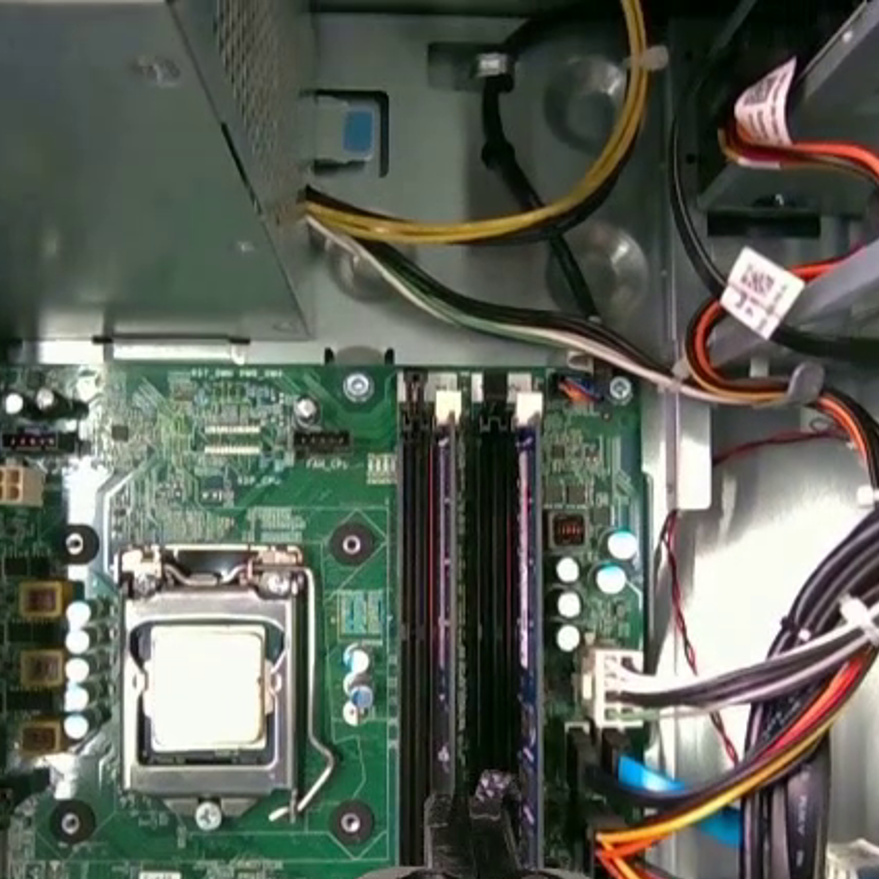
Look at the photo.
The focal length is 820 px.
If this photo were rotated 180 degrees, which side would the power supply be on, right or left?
right
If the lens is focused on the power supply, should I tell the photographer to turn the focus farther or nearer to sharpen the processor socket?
farther
